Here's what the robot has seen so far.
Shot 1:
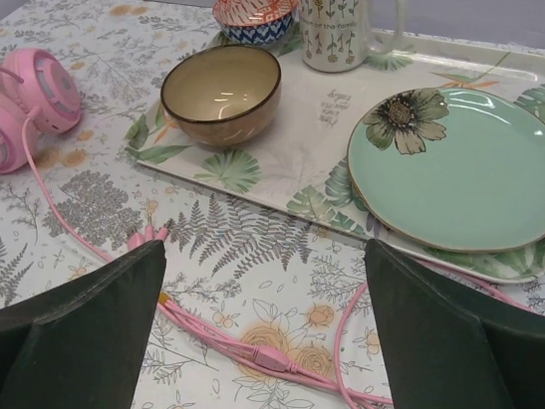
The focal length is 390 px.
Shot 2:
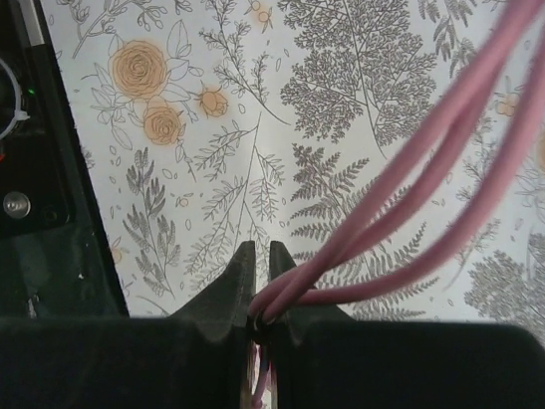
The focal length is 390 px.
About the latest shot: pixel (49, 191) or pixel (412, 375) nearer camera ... pixel (412, 375)
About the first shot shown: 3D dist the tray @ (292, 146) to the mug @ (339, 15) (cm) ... 16
